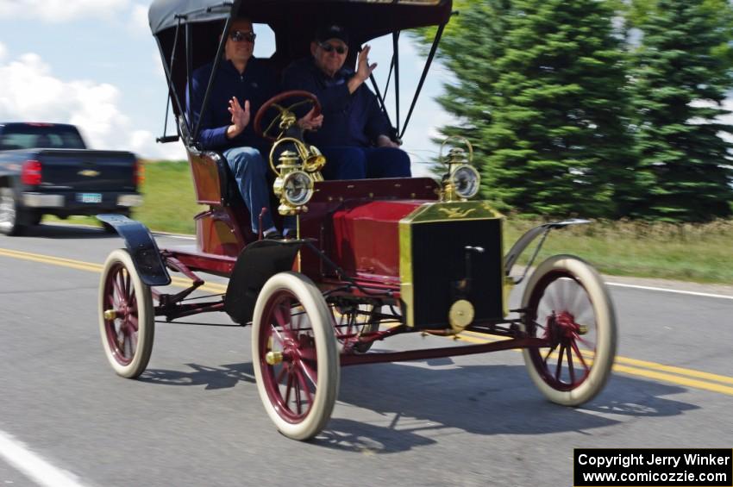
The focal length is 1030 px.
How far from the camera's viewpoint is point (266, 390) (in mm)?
5508

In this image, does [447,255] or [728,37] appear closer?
[447,255]

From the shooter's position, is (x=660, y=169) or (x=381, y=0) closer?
(x=381, y=0)

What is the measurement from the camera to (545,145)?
64.5ft

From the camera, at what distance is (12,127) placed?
1859cm

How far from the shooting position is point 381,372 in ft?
22.7

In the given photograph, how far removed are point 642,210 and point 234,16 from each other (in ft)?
53.3

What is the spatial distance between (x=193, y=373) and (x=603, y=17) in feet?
48.1

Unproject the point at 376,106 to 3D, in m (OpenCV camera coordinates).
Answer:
(0.07, -0.99, 7.41)

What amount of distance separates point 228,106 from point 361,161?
37.7 inches

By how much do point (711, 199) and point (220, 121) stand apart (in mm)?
16273

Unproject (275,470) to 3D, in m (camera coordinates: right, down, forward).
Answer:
(-0.41, 1.03, 4.68)

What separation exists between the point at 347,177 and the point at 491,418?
1.82 meters

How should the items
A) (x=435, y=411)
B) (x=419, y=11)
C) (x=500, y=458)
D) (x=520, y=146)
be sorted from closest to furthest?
(x=500, y=458) < (x=435, y=411) < (x=419, y=11) < (x=520, y=146)

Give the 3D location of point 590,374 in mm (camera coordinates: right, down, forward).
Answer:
(1217, 713, 5594)

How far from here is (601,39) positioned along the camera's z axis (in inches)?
766

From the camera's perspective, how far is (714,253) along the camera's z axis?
611 inches

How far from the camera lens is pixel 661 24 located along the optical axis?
2102cm

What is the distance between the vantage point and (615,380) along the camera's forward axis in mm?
6500

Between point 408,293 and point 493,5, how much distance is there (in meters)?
16.0

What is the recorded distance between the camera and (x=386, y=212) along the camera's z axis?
219 inches

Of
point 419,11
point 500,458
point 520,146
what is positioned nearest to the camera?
point 500,458

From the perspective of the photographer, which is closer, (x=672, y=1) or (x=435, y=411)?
(x=435, y=411)
